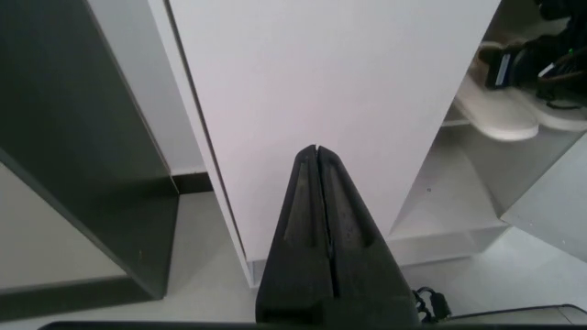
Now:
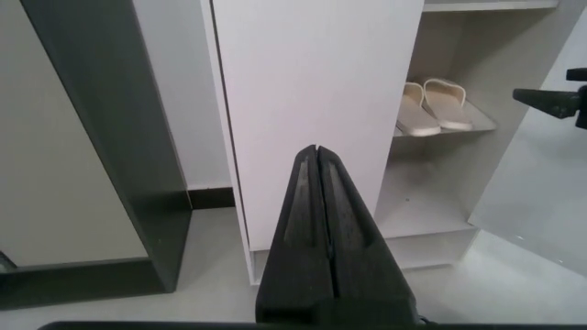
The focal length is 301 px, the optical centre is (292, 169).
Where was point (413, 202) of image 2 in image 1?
[436, 192]
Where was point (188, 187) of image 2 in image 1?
[172, 172]
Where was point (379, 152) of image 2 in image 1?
[411, 157]
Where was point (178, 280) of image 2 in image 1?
[168, 283]
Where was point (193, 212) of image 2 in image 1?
[181, 197]
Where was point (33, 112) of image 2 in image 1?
out of view
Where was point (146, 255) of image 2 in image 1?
[122, 272]
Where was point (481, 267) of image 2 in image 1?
[505, 258]
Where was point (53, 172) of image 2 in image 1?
out of view
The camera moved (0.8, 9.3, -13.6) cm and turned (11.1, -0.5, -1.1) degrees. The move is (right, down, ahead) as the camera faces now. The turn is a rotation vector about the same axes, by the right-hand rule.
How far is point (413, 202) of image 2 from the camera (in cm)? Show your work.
In image 1: (436, 192)
Lens distortion: small
Corrected for the turn = (436, 192) rotated by (-11.1, 0.5, 1.1) degrees = (443, 255)
Shift in y = 255 − 202 = 53 px
Pixels from centre = 255 − 169 = 86 px
Depth = (focal length × move down − pixels from centre × move ahead) / shift = (301 × 9.3 − 86 × (-13.6)) / 53 = (2799.3 − (-1169.6)) / 53 = 3968.9 / 53 = 74.9 cm
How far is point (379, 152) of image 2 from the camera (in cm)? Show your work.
In image 1: (411, 157)
Lens distortion: small
Corrected for the turn = (411, 157) rotated by (-11.1, 0.5, 1.1) degrees = (415, 218)
Shift in y = 218 − 152 = 66 px
Pixels from centre = 218 − 169 = 49 px
Depth = (focal length × move down − pixels from centre × move ahead) / shift = (301 × 9.3 − 49 × (-13.6)) / 66 = (2799.3 − (-666.4)) / 66 = 3465.7 / 66 = 52.5 cm
